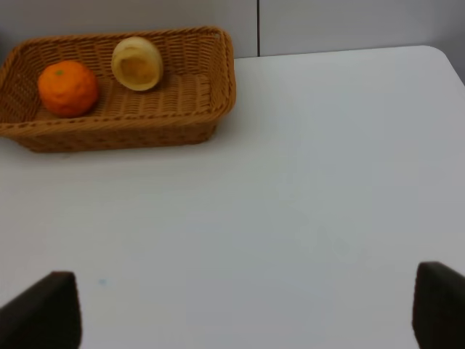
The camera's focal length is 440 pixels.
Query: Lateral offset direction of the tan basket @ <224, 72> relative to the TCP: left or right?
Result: Left
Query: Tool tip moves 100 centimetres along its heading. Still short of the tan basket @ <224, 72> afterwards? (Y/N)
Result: N
